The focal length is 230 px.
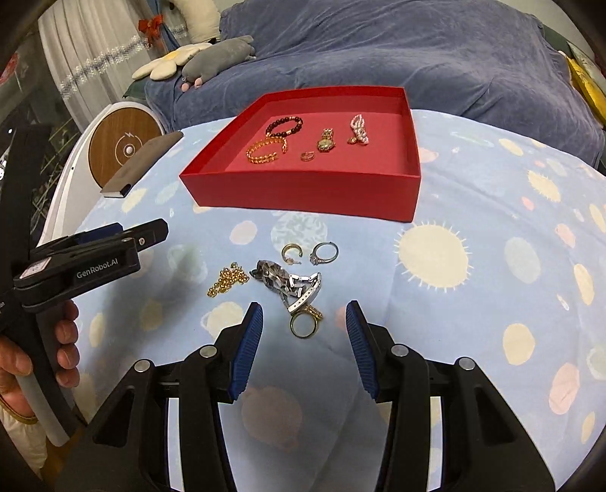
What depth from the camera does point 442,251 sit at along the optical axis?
164 millimetres

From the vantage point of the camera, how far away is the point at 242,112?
0.998ft

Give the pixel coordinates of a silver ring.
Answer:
(324, 253)

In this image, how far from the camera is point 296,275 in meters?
0.181

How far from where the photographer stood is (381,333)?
8.8 cm

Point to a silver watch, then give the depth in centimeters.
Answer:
(290,281), 16.7 centimeters

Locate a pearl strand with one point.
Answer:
(358, 130)

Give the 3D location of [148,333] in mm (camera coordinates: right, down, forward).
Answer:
(-145, 82, 173)

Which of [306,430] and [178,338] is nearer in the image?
[306,430]

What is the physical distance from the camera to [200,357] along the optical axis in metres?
0.070

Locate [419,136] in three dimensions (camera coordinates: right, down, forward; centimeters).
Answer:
(15.5, -14.5, 25.8)

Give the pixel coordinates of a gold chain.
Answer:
[226,281]

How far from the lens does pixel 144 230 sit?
0.462ft

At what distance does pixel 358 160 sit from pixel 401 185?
109 millimetres

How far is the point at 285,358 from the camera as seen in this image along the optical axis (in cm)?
14.4

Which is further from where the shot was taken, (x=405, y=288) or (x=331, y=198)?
(x=331, y=198)

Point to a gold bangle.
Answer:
(266, 151)

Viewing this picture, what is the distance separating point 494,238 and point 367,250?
124 mm

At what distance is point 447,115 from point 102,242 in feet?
1.482

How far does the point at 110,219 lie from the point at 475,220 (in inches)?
21.09

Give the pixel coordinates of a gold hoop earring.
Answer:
(291, 253)

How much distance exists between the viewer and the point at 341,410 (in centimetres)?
11.6

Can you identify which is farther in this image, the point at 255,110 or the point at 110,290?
the point at 255,110
